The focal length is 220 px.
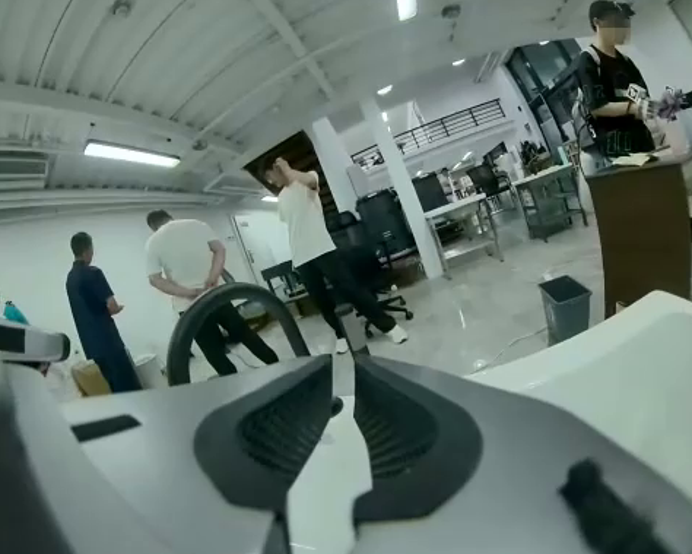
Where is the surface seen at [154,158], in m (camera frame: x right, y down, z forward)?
(-2.228, -1.297, 1.817)

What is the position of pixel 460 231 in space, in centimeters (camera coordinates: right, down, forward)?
(170.0, -63.9, 300.8)

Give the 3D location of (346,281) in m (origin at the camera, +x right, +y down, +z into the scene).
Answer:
(0.006, 0.033, 1.627)

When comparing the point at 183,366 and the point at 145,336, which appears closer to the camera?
the point at 183,366

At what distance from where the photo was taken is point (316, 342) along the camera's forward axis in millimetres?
2258

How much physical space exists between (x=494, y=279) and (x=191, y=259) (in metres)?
2.616

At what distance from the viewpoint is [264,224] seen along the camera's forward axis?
5545 millimetres

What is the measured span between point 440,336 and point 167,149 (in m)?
3.828

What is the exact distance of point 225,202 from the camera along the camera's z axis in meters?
4.437

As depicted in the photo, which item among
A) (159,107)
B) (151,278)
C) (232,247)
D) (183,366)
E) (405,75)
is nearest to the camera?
(183,366)

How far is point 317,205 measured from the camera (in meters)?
1.619

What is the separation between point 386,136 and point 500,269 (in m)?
2.069

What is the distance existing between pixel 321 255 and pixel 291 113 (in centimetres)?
241.8

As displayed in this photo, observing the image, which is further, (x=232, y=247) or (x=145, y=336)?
(x=232, y=247)

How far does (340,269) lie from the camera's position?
63.89 inches

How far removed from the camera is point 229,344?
296.4 centimetres

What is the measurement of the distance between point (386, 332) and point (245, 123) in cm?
318.9

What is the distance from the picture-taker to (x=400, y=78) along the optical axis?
221.1 centimetres

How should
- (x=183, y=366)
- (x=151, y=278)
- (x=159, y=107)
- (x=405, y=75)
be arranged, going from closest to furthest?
(x=183, y=366)
(x=151, y=278)
(x=159, y=107)
(x=405, y=75)

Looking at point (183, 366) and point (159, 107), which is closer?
point (183, 366)

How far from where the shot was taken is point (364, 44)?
5.614 feet

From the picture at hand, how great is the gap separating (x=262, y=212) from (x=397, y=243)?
4065 mm

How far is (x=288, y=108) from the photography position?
254.5 cm
